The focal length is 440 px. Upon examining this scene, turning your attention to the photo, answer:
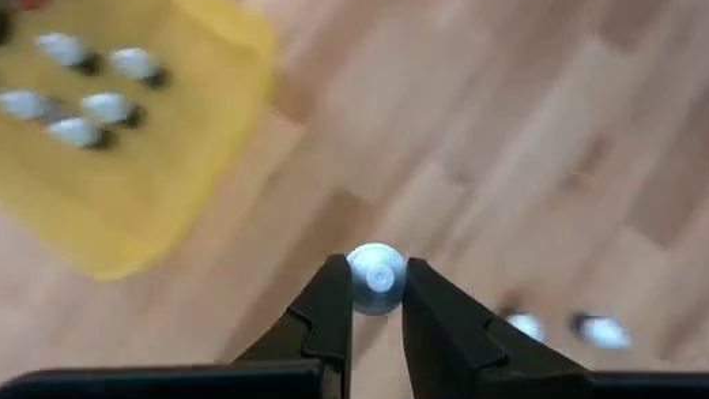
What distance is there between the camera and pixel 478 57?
323mm

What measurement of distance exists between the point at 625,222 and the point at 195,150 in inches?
12.43

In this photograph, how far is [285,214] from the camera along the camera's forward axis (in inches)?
12.67

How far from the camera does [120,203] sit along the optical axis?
1.065 feet

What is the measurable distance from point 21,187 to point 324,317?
35.5 cm

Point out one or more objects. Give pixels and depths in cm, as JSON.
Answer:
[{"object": "food coloring bottle", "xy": [376, 281], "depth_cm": 10.0}]

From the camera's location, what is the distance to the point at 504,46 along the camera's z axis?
32.3cm

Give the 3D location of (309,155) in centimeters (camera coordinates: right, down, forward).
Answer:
(-3.3, -3.2, 32.3)

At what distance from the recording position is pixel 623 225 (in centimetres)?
31.4

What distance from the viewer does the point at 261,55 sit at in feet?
1.075

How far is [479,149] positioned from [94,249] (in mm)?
294

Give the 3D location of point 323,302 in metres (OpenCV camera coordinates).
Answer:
(-0.006, 0.019, 0.080)

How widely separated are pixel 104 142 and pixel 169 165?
0.175 feet

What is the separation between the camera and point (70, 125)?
0.287 metres

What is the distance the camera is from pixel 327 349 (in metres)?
0.064
